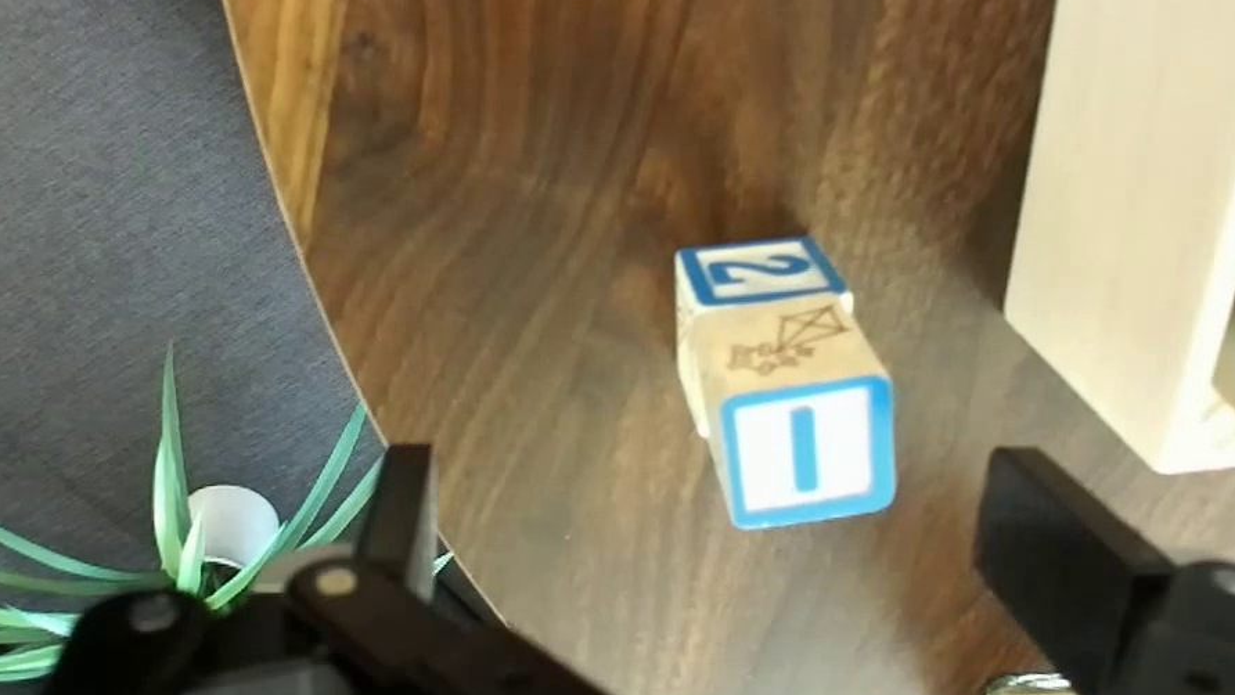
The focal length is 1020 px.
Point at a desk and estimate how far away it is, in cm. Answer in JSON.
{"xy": [547, 323], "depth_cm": 23.1}
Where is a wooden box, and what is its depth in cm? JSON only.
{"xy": [1156, 172], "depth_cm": 17.3}
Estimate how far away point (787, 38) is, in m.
0.20
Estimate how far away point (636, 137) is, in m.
0.21
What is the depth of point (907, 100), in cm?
20.9
